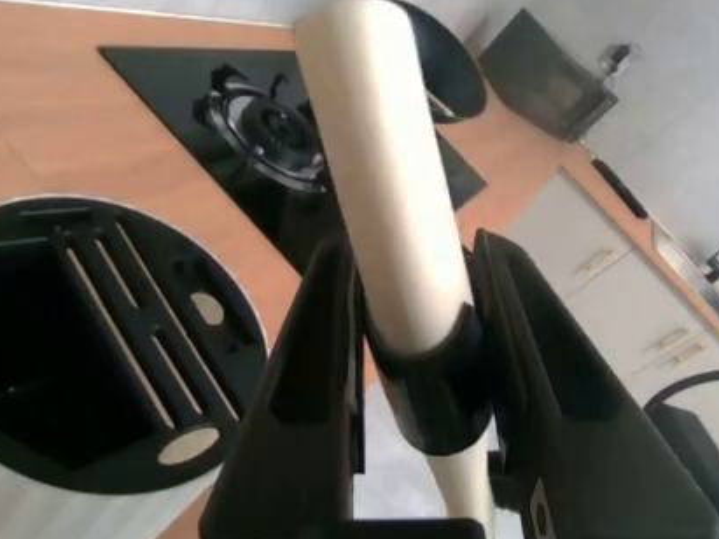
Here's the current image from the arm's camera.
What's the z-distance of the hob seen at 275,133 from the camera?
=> Roughly 78.6 centimeters.
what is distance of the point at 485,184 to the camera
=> Roughly 117.0 centimeters.
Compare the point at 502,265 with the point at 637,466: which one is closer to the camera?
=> The point at 637,466.
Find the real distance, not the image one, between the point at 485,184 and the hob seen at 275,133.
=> Roughly 53.7 centimeters.
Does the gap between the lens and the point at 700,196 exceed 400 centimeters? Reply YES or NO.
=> NO.
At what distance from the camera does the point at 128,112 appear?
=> Roughly 65.1 centimeters.
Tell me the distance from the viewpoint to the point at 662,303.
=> Roughly 174.3 centimeters.
